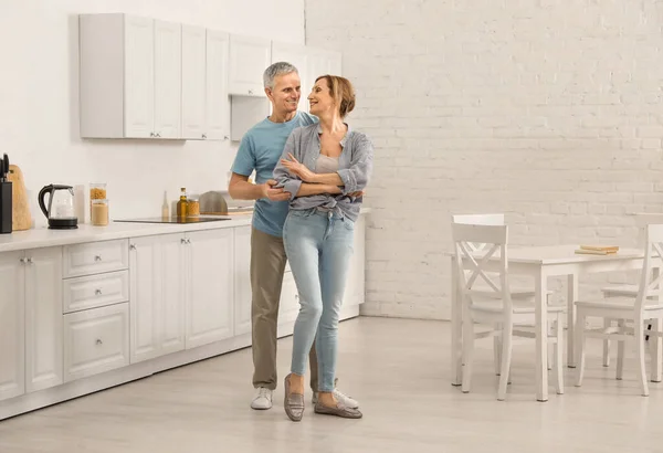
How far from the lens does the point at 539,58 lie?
7.73m

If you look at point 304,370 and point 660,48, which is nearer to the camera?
point 304,370

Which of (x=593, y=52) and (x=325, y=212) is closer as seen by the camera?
(x=325, y=212)

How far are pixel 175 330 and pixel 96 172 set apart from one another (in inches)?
41.8

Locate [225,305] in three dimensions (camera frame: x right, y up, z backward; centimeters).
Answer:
(-64, -48, -665)

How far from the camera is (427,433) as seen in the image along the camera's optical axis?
15.7ft

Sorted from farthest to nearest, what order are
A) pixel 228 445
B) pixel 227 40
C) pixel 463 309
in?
1. pixel 227 40
2. pixel 463 309
3. pixel 228 445

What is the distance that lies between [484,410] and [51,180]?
2694 millimetres

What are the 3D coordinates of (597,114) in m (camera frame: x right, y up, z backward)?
(1.83, 0.77, -7.57)

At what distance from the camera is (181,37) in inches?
262

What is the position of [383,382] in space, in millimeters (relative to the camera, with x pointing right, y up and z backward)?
(281, -836, -5863)

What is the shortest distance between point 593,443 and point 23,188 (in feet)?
10.1

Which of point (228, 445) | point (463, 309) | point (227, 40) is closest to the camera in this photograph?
point (228, 445)

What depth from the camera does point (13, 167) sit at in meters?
5.63

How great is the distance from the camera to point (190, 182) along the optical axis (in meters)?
7.29

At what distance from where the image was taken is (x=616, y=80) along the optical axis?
7492 mm

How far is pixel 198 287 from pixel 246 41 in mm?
1830

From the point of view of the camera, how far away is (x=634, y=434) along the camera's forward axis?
4.75 m

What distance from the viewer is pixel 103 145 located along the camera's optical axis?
21.2 feet

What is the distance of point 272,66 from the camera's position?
5090 millimetres

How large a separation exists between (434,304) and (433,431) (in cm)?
346

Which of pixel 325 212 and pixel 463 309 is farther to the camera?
pixel 463 309

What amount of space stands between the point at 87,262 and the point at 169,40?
170cm
